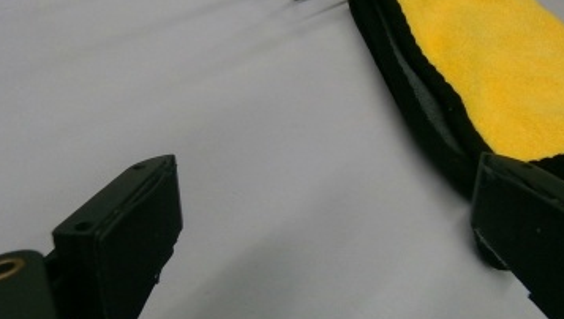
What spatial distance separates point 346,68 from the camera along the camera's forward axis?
0.224 m

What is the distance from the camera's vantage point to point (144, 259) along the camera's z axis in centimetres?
7.8

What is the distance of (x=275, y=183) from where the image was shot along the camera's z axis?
167 millimetres

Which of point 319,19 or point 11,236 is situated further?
point 319,19

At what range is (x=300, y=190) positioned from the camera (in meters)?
0.166

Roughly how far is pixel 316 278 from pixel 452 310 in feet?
0.183

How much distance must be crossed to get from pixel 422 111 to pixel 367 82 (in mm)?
44

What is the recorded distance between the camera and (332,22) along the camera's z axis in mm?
257

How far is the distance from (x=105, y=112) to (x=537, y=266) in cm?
19.6

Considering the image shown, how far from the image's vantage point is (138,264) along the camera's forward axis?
0.076 meters

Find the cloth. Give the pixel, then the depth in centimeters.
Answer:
(507, 56), 21.4 centimeters

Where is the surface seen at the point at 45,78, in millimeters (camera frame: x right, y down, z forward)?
(-138, -48, 201)

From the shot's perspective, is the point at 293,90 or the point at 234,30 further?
the point at 234,30

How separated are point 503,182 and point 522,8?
24.6cm

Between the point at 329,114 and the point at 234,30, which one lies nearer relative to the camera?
the point at 329,114

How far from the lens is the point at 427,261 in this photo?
0.488 ft

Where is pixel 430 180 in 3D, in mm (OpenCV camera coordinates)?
(77, 11, 175)

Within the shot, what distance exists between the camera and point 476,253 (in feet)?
0.500
